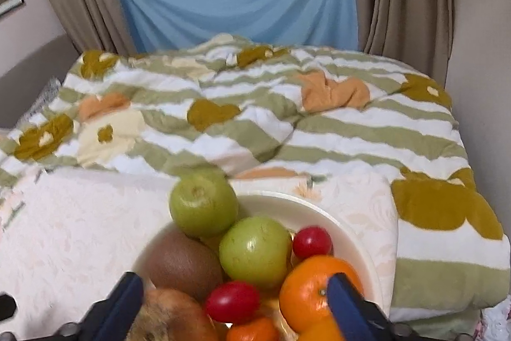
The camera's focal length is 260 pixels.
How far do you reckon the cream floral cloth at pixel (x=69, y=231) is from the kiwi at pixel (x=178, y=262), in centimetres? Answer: The real-world distance between the cream floral cloth at pixel (x=69, y=231) and the kiwi at pixel (x=178, y=262) is approximately 20.8 cm.
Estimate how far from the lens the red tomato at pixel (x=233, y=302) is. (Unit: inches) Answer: The distance between the lens and the red tomato at pixel (x=233, y=302) is 6.3 in.
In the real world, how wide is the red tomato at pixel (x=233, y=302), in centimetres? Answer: Side to side, the width of the red tomato at pixel (x=233, y=302) is about 3.7 cm.
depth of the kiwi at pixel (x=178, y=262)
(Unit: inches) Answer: From the viewpoint of this photo, the kiwi at pixel (x=178, y=262) is 7.2 in away.
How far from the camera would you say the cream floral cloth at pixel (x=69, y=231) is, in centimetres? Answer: The distance between the lens and the cream floral cloth at pixel (x=69, y=231) is 29.1 cm.
